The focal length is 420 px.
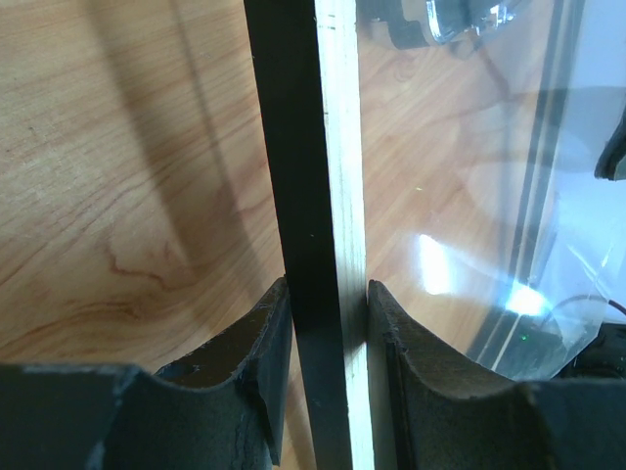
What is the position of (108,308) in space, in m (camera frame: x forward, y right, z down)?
(0.118, -0.056, 0.020)

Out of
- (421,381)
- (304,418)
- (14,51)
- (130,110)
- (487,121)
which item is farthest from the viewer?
(487,121)

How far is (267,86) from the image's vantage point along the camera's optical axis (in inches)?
3.98

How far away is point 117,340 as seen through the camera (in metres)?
0.121

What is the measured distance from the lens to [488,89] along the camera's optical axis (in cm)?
33.0

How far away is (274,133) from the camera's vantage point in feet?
0.350

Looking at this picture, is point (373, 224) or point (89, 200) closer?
point (89, 200)

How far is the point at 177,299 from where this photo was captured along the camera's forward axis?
5.29 inches

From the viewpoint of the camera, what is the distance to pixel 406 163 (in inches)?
9.47

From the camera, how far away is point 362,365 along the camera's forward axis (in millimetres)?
144

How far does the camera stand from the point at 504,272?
0.434 metres

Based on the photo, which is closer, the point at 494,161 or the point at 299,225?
the point at 299,225

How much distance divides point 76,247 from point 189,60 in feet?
0.201

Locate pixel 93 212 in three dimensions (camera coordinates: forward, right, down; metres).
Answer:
(0.111, -0.056, -0.006)

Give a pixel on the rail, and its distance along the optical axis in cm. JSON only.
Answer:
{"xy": [312, 147], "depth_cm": 10.4}

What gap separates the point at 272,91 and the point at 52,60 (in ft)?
0.165

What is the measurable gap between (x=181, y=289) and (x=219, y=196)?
0.032 metres

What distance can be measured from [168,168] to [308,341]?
6.9 centimetres
